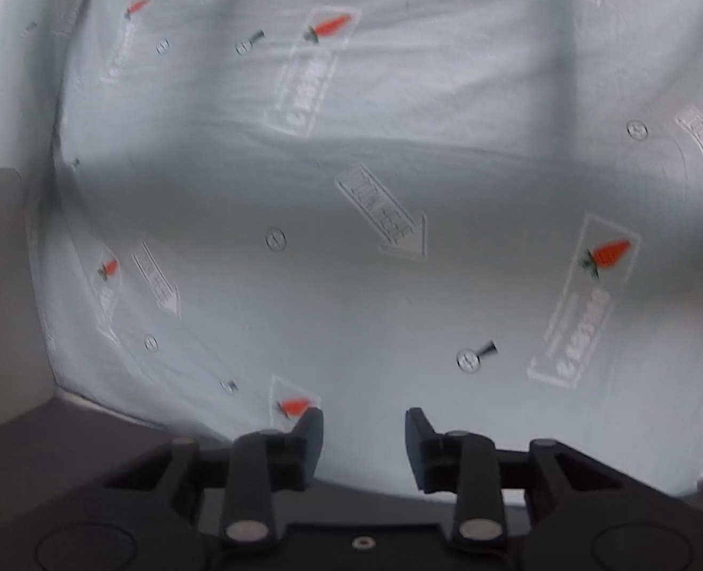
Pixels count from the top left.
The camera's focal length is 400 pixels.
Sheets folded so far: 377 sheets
[request] Out of point (224, 306) and point (434, 320), which is closer in?
[reply] point (434, 320)
[request] Distance of the carrot-printed white sheet at (412, 188) from the lens?
[reply] 50 cm
[request] Depth comparison between point (87, 226) and point (363, 396): which is farther?
[reply] point (87, 226)
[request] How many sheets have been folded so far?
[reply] So far, 377 sheets have been folded.
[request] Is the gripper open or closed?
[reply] The gripper is open, with a gap between its two fingers.
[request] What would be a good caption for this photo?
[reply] A black gripper faces a pale sheet printed with orange carrots and arrows.
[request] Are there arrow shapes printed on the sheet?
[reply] Yes, there are.
